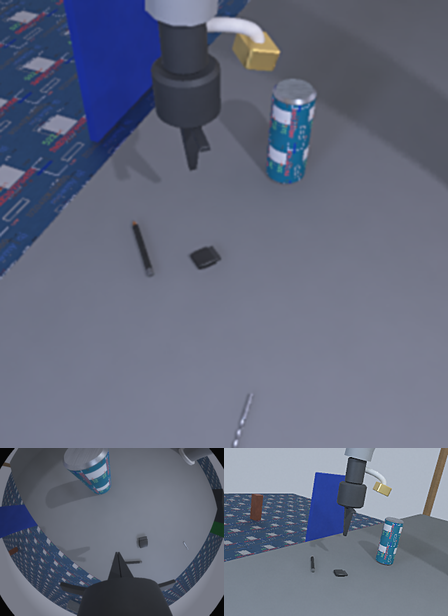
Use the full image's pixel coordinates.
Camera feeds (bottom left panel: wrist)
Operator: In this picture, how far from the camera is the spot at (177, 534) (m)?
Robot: Depth: 0.206 meters.
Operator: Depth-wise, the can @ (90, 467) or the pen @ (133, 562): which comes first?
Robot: Should be the can.
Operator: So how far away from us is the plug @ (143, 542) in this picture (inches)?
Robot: It's roughly 8.0 inches from the lens.
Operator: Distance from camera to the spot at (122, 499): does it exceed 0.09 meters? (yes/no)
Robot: Yes
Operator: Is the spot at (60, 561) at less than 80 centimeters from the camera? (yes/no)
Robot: No
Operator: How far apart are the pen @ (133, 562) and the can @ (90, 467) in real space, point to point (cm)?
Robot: Just about 24.1 centimeters.
